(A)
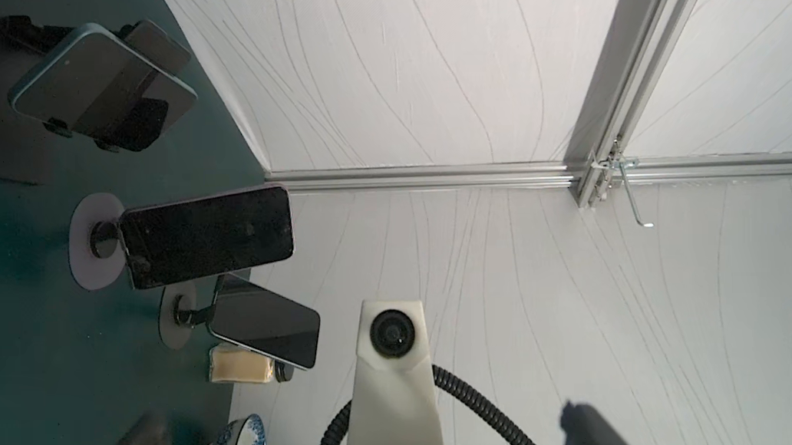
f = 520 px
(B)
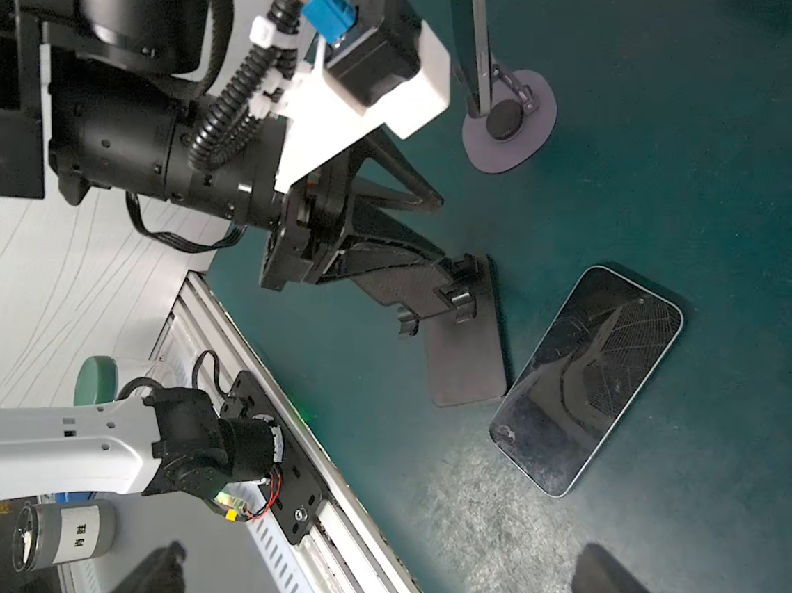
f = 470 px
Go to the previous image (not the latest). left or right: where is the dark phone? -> left
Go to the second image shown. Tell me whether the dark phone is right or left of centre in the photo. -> right
